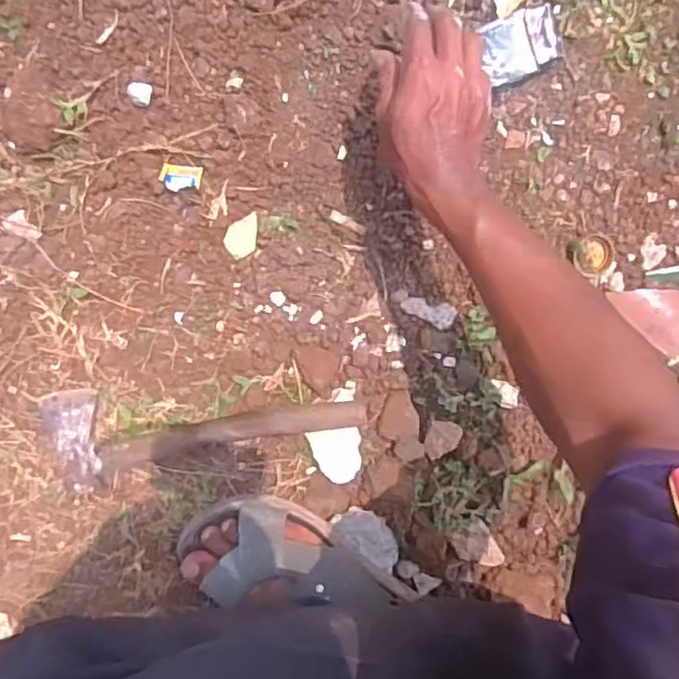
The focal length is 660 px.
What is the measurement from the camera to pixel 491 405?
0.629 metres

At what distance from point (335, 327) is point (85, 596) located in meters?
0.348

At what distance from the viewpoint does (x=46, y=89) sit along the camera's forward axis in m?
0.576

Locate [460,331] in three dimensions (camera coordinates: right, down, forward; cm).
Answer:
(11.6, -0.7, 63.2)

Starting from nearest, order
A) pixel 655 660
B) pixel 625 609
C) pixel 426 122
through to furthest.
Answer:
1. pixel 655 660
2. pixel 625 609
3. pixel 426 122

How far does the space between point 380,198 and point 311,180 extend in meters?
0.066

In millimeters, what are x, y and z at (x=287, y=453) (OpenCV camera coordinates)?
(-48, 107, 628)

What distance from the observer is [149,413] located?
616mm

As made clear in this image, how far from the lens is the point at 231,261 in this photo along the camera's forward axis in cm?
60.9

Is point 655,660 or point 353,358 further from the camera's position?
point 353,358

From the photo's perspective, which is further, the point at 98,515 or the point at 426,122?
the point at 98,515

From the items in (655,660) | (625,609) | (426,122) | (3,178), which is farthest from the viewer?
(3,178)

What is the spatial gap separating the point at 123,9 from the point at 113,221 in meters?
0.186

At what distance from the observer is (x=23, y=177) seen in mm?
597

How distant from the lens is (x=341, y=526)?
62.2cm

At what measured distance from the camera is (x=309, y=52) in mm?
600

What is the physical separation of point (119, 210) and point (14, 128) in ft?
0.361

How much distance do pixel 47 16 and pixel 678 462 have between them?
60.3 centimetres

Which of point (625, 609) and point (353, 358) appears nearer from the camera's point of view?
point (625, 609)

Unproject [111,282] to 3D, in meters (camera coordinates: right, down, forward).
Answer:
(-0.213, -0.054, 0.619)

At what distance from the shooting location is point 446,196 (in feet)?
1.490

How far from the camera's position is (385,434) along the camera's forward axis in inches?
24.70

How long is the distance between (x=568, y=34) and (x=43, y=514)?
659 mm
